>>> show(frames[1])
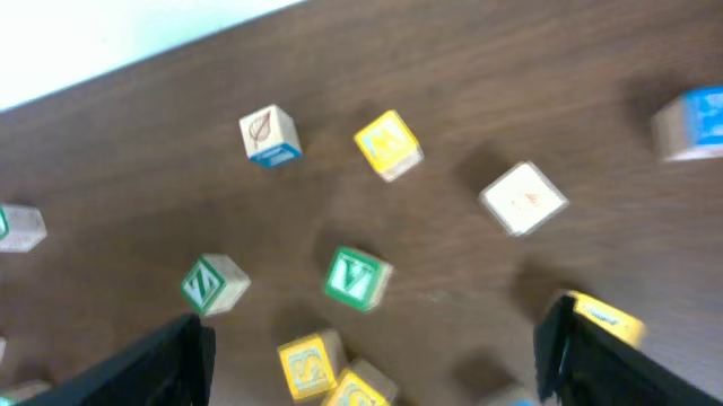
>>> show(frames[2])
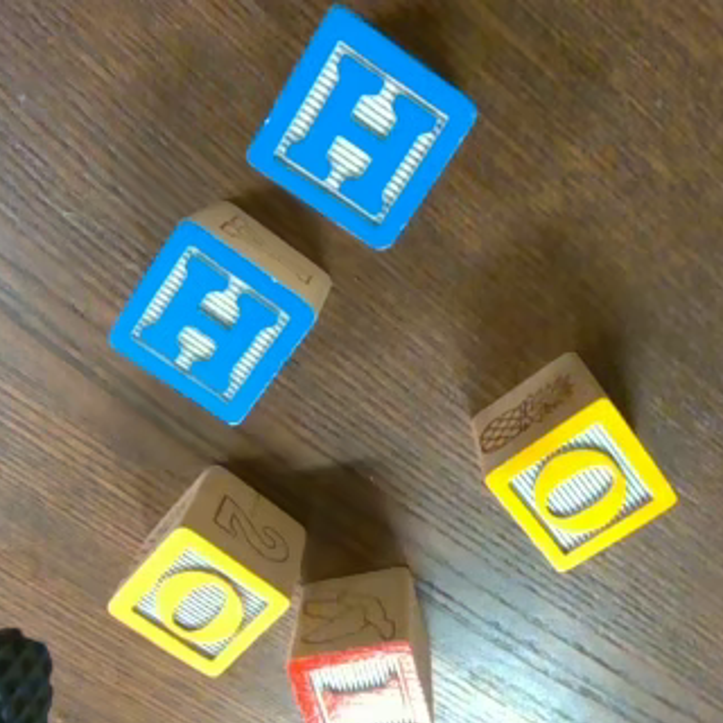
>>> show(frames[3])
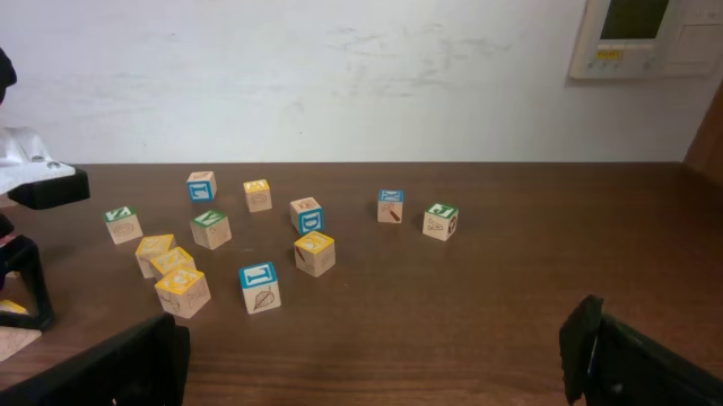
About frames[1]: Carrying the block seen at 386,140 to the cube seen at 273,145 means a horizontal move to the left in the frame.
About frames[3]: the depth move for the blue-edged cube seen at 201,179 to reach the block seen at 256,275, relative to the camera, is closer
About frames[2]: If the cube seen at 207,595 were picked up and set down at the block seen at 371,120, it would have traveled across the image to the right.
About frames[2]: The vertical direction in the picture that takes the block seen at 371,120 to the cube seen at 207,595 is down.
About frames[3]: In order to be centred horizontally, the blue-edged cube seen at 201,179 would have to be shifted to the right.
